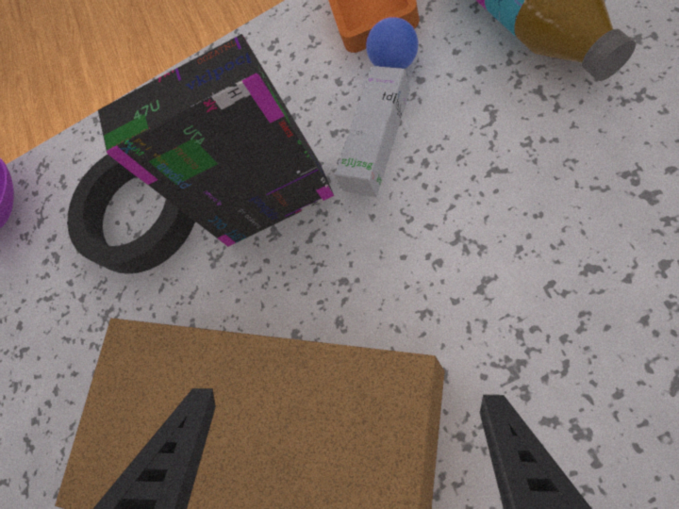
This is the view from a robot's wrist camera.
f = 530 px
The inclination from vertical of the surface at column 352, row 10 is 90°.
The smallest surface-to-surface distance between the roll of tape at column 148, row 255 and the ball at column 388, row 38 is 0.17 m.
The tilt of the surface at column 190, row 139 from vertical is 0°.
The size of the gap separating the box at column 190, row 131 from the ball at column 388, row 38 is 0.08 m.
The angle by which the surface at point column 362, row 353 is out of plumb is 89°.
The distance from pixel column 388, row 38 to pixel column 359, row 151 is 0.09 m.
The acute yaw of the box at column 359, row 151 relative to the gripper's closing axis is 73°.
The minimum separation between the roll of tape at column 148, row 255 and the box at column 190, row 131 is 0.02 m.
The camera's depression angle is 64°.
